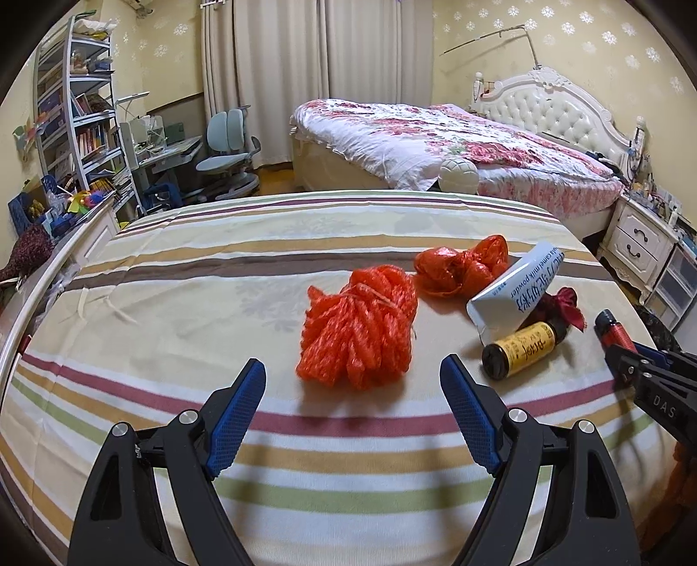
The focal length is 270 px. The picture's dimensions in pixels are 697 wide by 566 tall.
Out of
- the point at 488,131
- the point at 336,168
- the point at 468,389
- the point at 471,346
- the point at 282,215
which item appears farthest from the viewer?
the point at 488,131

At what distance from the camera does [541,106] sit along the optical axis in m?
1.442

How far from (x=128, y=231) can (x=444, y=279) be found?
0.476 meters

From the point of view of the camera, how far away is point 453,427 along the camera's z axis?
121 mm

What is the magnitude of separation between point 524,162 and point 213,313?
0.889m

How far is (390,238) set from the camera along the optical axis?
0.259 meters

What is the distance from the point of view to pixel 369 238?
0.852 ft

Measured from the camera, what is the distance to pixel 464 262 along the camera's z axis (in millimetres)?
178

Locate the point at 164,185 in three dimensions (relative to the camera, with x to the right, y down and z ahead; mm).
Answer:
(-1311, -749, 1414)

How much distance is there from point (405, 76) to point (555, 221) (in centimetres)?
298.7

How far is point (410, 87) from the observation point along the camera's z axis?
2.315 m

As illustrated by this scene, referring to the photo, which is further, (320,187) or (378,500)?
(320,187)

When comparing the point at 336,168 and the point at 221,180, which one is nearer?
the point at 336,168

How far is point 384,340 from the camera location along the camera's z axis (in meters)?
0.123

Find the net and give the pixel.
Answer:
(359,324)

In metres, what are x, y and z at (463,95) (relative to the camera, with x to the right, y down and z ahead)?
(1.281, -2.283, 2.255)

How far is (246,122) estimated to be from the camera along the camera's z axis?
190.5 cm

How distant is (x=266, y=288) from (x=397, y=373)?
0.124 m
